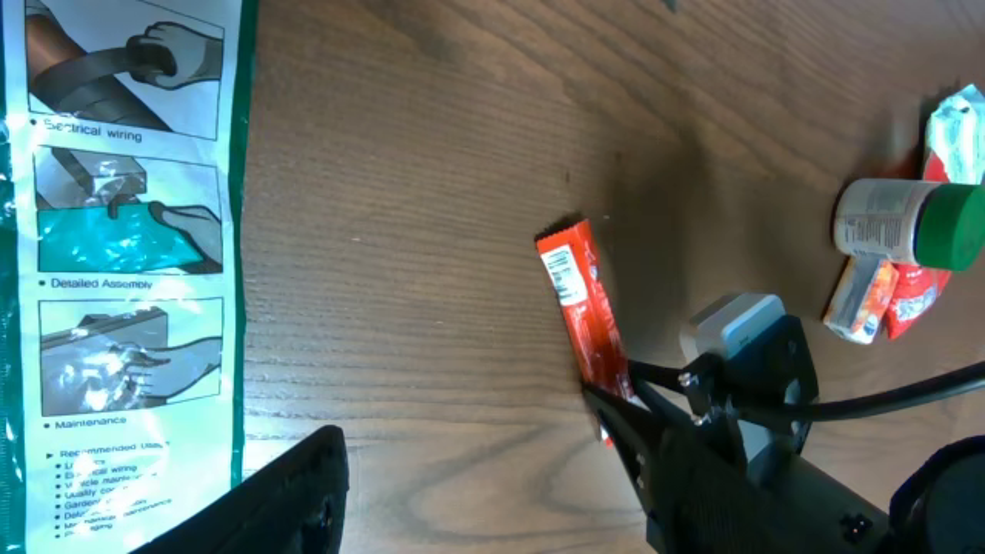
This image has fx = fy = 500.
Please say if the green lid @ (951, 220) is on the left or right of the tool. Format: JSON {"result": "right"}
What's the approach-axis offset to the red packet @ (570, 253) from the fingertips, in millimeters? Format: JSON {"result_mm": 175}
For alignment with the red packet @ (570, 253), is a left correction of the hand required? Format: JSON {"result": false}
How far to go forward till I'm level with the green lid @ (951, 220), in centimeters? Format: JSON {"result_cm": 26.6}
